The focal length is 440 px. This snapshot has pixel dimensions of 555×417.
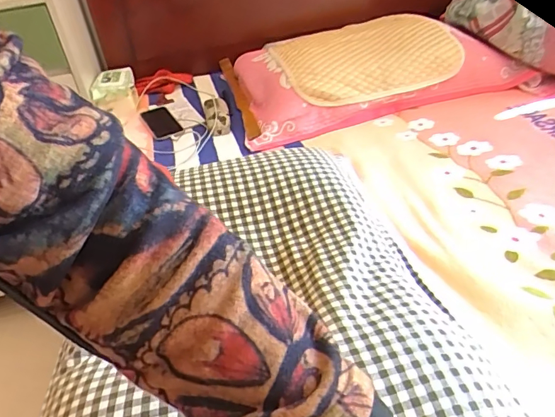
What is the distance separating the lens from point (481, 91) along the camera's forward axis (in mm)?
1009

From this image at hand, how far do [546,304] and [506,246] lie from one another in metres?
0.11

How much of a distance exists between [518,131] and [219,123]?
61.9 cm

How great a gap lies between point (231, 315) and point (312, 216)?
31.4 cm

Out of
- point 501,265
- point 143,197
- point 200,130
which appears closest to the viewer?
point 143,197

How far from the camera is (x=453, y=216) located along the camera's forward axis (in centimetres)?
68.2

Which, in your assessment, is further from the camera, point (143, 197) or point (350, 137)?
point (350, 137)

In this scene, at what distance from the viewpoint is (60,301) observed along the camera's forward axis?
221mm

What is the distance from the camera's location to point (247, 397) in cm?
21.3

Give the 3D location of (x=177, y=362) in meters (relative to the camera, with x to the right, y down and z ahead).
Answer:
(-0.047, 0.073, 0.209)

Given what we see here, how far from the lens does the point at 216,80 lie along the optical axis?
4.102 ft

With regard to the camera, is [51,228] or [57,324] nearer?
[51,228]

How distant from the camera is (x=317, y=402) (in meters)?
0.21

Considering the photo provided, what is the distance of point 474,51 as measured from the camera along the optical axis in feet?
3.35

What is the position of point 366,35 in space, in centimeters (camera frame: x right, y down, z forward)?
(20.6, -40.2, 102.6)

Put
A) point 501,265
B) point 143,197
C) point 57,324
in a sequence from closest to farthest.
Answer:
point 143,197 → point 57,324 → point 501,265

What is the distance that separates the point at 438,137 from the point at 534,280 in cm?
39.1

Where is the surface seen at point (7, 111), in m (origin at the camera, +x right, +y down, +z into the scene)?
(-0.101, -0.036, 0.165)

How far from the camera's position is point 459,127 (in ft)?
2.97

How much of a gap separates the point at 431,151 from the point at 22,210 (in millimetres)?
791

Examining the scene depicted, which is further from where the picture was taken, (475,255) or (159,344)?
(475,255)

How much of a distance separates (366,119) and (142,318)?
0.85 metres

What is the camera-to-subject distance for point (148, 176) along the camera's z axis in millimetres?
208
